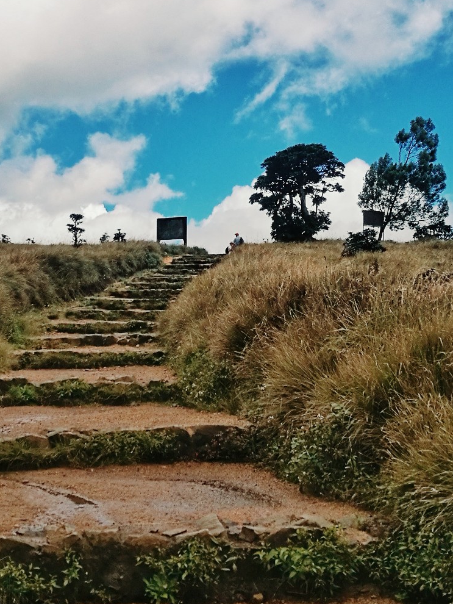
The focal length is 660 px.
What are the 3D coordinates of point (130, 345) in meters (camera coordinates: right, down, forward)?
(-1.69, 0.74, 11.34)

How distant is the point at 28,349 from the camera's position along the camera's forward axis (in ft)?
34.1

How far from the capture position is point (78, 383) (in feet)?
28.0

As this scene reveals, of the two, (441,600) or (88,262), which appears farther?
(88,262)

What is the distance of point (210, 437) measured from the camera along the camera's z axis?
7.00 metres

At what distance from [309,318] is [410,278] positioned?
4.98ft

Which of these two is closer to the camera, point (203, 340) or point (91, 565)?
point (91, 565)

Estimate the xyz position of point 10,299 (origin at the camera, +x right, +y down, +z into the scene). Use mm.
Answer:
(-4155, -55, 12295)

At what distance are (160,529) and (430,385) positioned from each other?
2.51 meters

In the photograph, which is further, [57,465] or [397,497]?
[57,465]

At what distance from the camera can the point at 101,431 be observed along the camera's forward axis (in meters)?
6.88

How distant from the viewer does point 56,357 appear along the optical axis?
9952 millimetres

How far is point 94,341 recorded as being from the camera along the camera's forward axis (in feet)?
36.7

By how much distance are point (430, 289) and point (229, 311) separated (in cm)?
270

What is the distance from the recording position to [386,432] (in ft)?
18.0

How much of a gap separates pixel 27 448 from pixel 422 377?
3772 mm

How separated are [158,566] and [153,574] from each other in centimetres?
6

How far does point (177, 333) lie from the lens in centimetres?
1078

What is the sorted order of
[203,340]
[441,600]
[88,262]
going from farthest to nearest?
[88,262], [203,340], [441,600]

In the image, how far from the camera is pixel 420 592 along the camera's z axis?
434 cm

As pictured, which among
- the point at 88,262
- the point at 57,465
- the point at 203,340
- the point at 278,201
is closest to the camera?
the point at 57,465

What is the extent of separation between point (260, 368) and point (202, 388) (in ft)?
2.82

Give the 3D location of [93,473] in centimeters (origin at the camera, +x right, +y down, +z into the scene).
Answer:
(-131, 165, 648)
